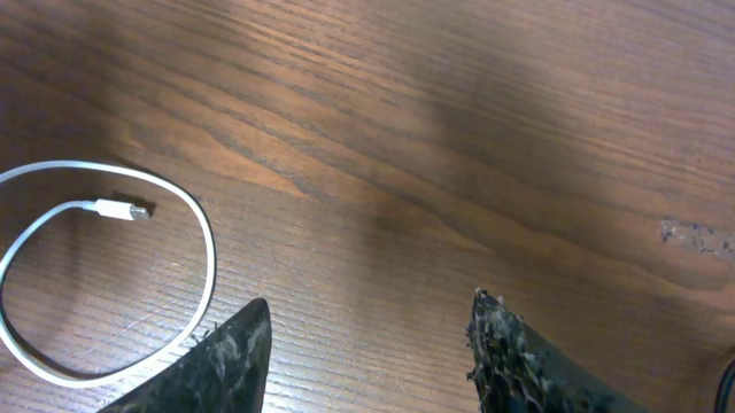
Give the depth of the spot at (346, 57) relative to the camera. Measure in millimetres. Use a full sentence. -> Relative to the camera, the spot at (346, 57) sits at a depth of 225 millimetres.
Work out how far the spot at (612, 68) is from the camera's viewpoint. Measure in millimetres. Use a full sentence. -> Relative to the camera, the spot at (612, 68) sits at a depth of 243 millimetres.
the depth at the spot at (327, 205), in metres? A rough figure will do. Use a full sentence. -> The spot at (327, 205) is at a depth of 0.21 metres.
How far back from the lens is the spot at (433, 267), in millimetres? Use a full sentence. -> In camera coordinates, the spot at (433, 267) has a depth of 204 millimetres.
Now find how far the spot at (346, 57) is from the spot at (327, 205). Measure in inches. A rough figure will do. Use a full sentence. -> The estimated distance from the spot at (346, 57) to the spot at (327, 205) is 4 inches.
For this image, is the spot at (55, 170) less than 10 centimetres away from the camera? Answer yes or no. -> No.
